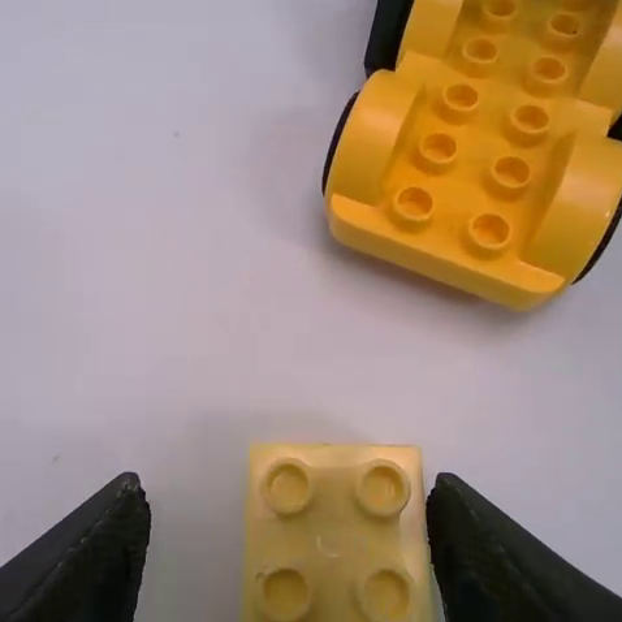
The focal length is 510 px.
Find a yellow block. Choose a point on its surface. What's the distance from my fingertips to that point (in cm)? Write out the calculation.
Where the fingertips would meet: pixel (284, 501), depth ≈ 9.5 cm
Yellow block: pixel (336, 526), depth ≈ 8.8 cm
Forward = object depth - fingertip depth = 8.8 - 9.5 = -0.7 cm
Right of the fingertips ≈ 0.9 cm
Down from the fingertips ≈ 0.2 cm
Total distance = √(forward² + right² + down²) = √((-0.7)² + 0.9² + 0.2²) = 1.2 cm
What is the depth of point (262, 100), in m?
0.15
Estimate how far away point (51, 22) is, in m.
0.17
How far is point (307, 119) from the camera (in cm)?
14.8
